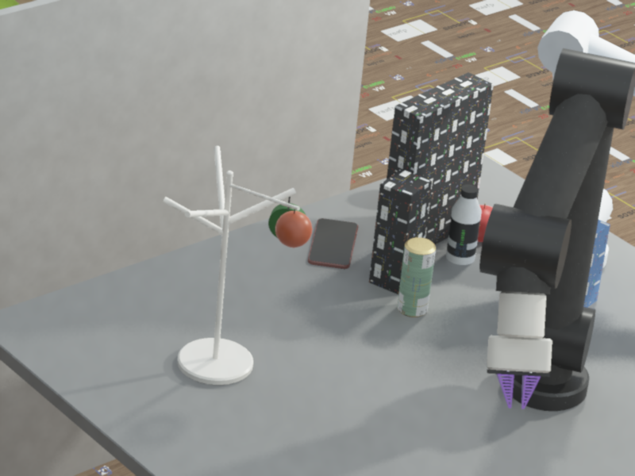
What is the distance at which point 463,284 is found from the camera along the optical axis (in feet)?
13.887

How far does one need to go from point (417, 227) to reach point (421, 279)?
0.112 meters

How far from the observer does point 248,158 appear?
15.717 ft

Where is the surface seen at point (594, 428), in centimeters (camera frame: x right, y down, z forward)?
(45.1, 31.0, 388.2)

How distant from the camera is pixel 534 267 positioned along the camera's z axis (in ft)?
11.590

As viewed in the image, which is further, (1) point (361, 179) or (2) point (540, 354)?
(1) point (361, 179)

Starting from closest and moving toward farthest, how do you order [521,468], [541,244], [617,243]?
[541,244] < [521,468] < [617,243]

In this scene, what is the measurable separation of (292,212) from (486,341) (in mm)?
563

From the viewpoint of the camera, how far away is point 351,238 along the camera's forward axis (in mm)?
4320

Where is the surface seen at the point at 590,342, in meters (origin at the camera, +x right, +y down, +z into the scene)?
(0.470, 0.179, 4.105)

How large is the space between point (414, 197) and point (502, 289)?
569mm

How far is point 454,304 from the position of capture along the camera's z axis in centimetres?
417.3

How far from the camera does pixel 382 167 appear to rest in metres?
6.108

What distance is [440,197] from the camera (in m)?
4.289

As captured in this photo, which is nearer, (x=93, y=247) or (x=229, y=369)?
(x=229, y=369)

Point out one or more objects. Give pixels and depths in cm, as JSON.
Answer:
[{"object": "bottle", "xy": [464, 227], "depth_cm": 424.9}, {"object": "ball", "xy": [294, 229], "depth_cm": 365.8}]

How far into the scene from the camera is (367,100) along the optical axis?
6.423m

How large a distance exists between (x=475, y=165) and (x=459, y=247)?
16.4cm
